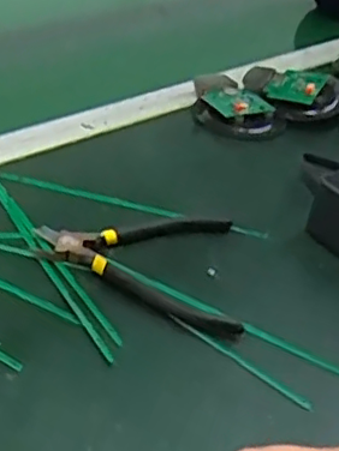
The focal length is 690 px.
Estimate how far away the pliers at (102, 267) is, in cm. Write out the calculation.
Edge pixels: (35, 232), (228, 231)
Physical size parallel to the image plane ≈ 13.3 cm
Apparent size = √((228 - 35)² + (232 - 231)²) = 193 px
Depth = focal length · physical size / apparent size = 690 · 13.3 / 193 = 47.5 cm
